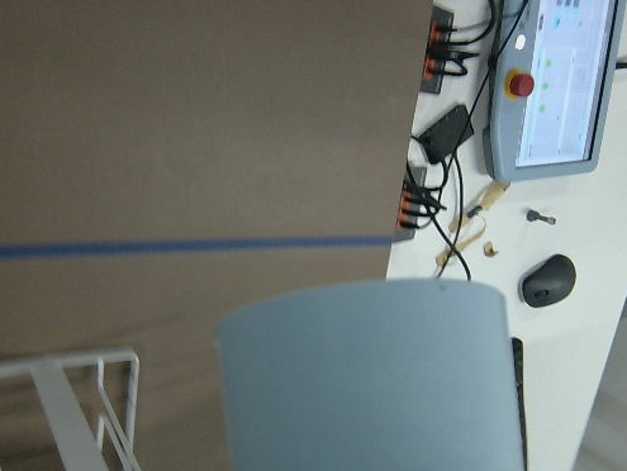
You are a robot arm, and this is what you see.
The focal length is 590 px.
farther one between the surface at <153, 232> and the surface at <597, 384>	The surface at <597, 384>.
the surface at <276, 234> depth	50.6 centimetres.
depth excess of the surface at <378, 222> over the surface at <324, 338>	44.9 centimetres.
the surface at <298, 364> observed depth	11.2 centimetres.
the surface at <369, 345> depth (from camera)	10.9 centimetres.
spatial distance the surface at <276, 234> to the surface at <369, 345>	39.9 centimetres.
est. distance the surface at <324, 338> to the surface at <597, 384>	117.2 centimetres.
